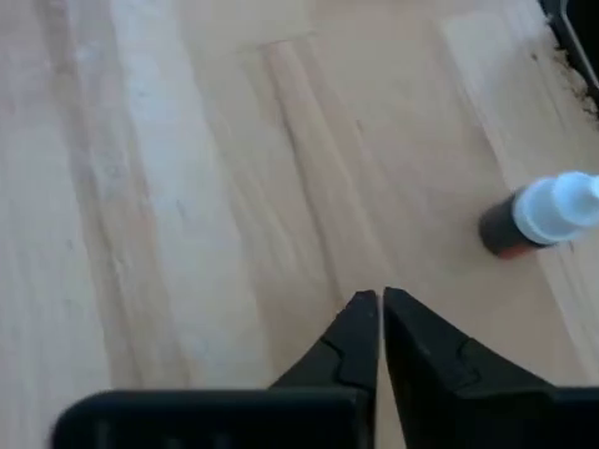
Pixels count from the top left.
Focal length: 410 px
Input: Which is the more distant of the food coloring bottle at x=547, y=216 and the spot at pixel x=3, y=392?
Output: The spot at pixel x=3, y=392
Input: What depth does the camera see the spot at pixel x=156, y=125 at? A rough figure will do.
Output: 14 cm
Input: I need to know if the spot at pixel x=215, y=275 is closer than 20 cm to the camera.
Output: Yes
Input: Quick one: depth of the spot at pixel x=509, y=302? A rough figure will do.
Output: 12 cm
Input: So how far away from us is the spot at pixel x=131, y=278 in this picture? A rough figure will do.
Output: 13 cm
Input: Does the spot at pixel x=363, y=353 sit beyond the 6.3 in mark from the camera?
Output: No
